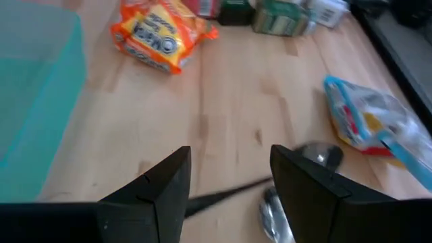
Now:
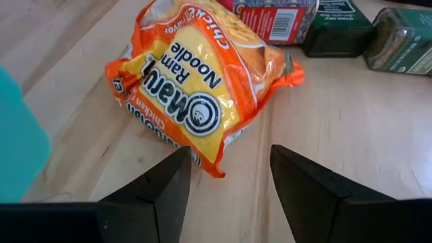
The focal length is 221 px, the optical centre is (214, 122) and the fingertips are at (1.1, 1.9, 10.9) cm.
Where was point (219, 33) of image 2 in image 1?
[172, 8]
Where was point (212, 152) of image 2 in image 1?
[175, 62]
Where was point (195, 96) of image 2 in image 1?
[164, 37]
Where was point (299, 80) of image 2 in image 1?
[215, 36]
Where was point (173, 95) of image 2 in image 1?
[153, 38]
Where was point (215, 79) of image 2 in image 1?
[173, 30]
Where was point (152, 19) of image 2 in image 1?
[132, 1]
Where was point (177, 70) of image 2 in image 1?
[154, 26]
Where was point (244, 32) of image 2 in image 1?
[184, 9]
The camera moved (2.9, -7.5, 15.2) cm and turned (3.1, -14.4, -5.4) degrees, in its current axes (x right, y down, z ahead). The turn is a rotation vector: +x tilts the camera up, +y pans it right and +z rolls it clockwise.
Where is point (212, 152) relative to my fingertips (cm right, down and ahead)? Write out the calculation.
Same point in image 1: (175, 62)
Lens distortion: small
Without the rotation = (175, 62) rotated by (-3.1, 14.4, 5.4) degrees = (236, 74)
Disparity in y = 74 - 152 = -78 px
Pixels from centre = 74 - 122 = -48 px
Depth = (focal length * move down - pixels from centre * move ahead) / disparity = (221 * (-7.5) - (-48) * 15.2) / (-78) = (-1657.5 - (-729.6)) / (-78) = -927.9 / (-78) = 11.9 cm
Right of the camera = (x - centre x) * depth / focal length = (212 - 214) * 11.9 / 221 = -0.1 cm
Down from the camera = (y - centre y) * depth / focal length = (152 - 122) * 11.9 / 221 = 1.6 cm
From the fingertips = (right, down, depth) - fingertips = (-0.1, 1.6, 11.9) - (1.1, 1.9, 10.9) = (-1.2, -0.3, 1.0) cm
Would the fingertips close on that exact spot? maybe
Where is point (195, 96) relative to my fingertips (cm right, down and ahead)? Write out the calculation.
Same point in image 1: (164, 37)
Lens distortion: small
Without the rotation = (164, 37) rotated by (-3.1, 14.4, 5.4) degrees = (228, 50)
Disparity in y = 50 - 96 = -46 px
Pixels from centre = 50 - 122 = -72 px
Depth = (focal length * move down - pixels from centre * move ahead) / disparity = (221 * (-7.5) - (-72) * 15.2) / (-46) = (-1657.5 - (-1094.4)) / (-46) = -563.1 / (-46) = 12.2 cm
Right of the camera = (x - centre x) * depth / focal length = (195 - 214) * 12.2 / 221 = -1.0 cm
Down from the camera = (y - centre y) * depth / focal length = (96 - 122) * 12.2 / 221 = -1.4 cm
From the fingertips = (right, down, depth) - fingertips = (-1.0, -1.4, 12.2) - (1.1, 1.9, 10.9) = (-2.1, -3.3, 1.3) cm
Would the fingertips close on that exact spot? no
